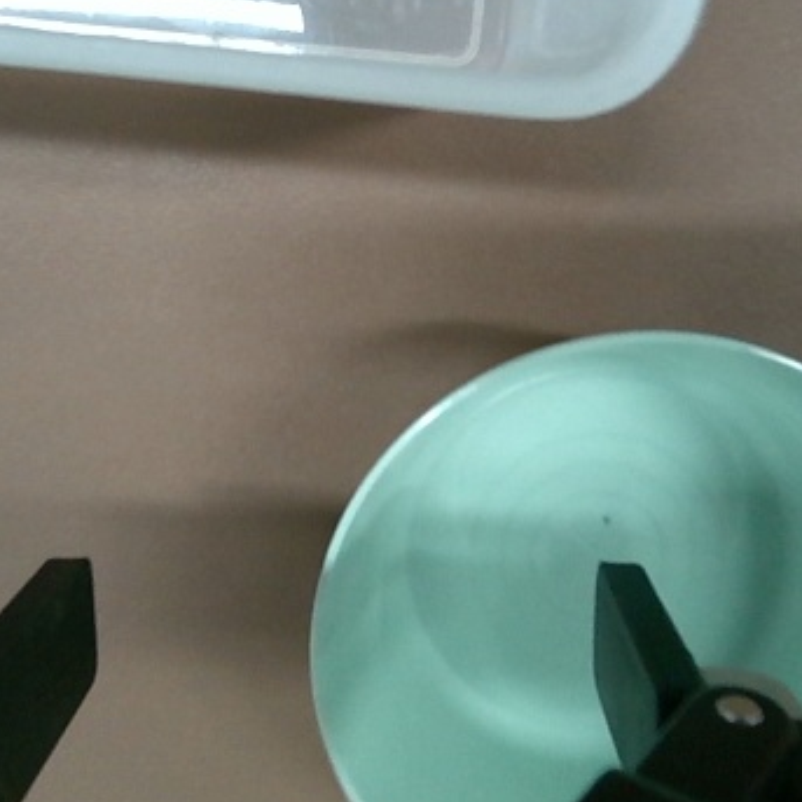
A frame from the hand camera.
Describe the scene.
A light teal bowl sits on a plain brown surface, partly cut off at the right. Part of a translucent whitish plastic container or lid is visible at the top. Two dark gripper fingers reach in from the bottom of the view.

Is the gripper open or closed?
The gripper is open, with its fingers spread apart.

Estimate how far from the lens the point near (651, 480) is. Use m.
about 0.197 meters

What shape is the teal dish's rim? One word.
Round

